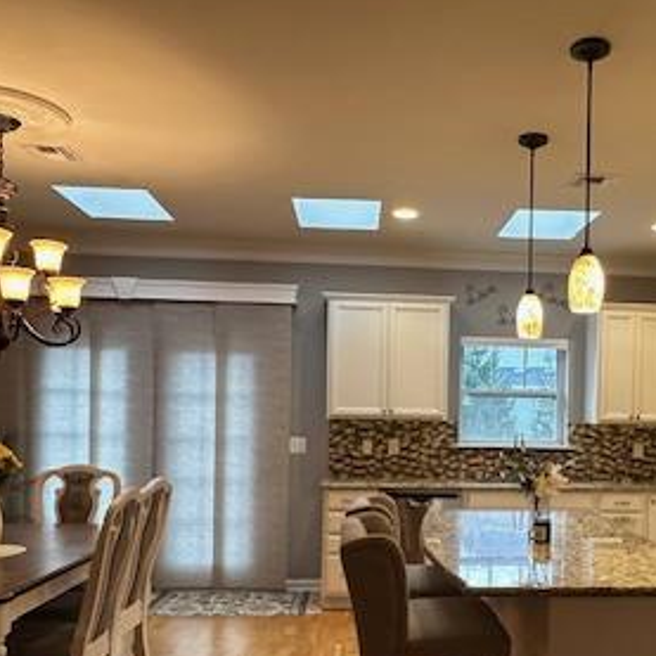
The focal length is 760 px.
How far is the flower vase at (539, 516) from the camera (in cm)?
295.7
